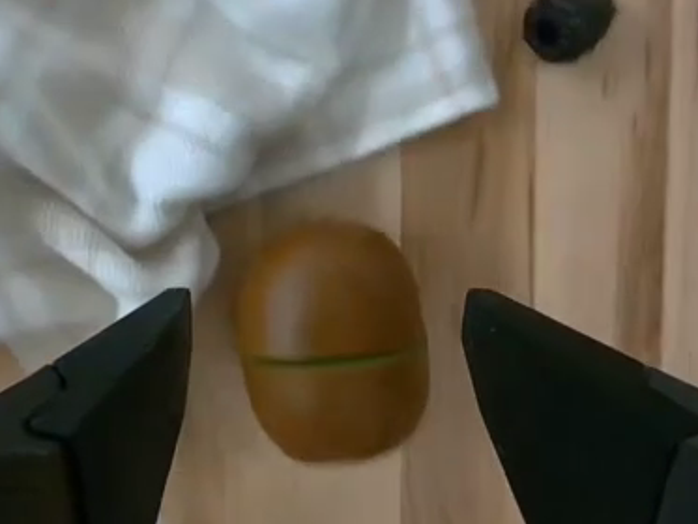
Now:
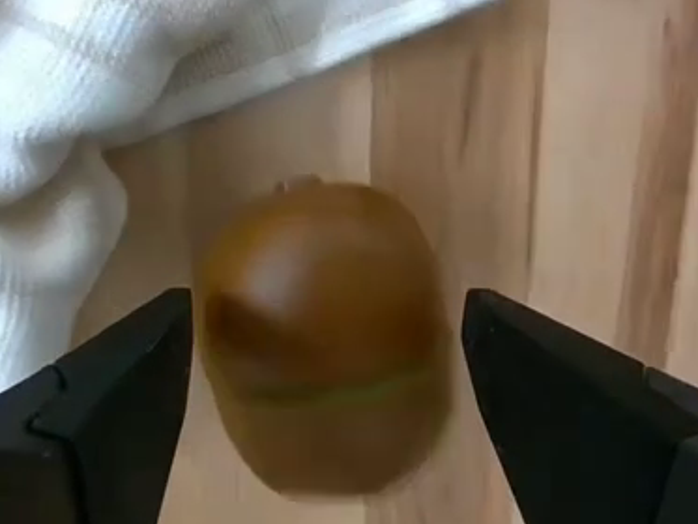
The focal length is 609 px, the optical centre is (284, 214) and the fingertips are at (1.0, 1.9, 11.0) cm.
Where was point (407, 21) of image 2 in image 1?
[423, 121]
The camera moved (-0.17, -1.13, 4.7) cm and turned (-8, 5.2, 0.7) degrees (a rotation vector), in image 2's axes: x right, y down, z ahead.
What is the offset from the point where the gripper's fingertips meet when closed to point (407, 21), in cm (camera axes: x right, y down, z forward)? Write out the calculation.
In image 1: (423, 121)
Lens distortion: small
Without the rotation = (423, 121) rotated by (8, -5.2, -0.7) degrees = (368, 32)
Shift in x = 368 - 407 = -39 px
Pixels from centre = 368 - 284 = 84 px
Depth = (focal length × move right - pixels from centre × move ahead) / shift = (609 × (-0.17) - 84 × 4.7) / (-39) = (-103.53 - 394.8) / (-39) = -498.33 / (-39) = 12.8 cm
Right of the camera = (x - centre x) × depth / focal length = (407 - 284) × 12.8 / 609 = 2.6 cm
Down from the camera = (y - centre y) × depth / focal length = (21 - 214) × 12.8 / 609 = -4.1 cm
From the fingertips = (right, down, depth) - fingertips = (2.6, -4.1, 12.8) - (1.0, 1.9, 11.0) = (1.6, -6.0, 1.8) cm
Between the fingers? no
